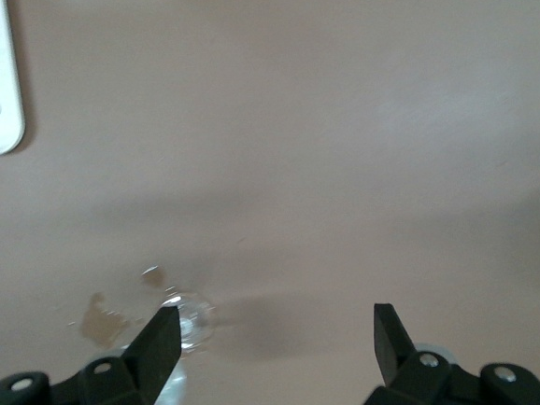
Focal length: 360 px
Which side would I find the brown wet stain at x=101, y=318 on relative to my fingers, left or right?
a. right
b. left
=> b
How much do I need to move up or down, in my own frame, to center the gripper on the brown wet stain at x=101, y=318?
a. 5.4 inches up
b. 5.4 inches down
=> b
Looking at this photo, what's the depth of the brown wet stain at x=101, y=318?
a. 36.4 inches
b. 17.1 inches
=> b
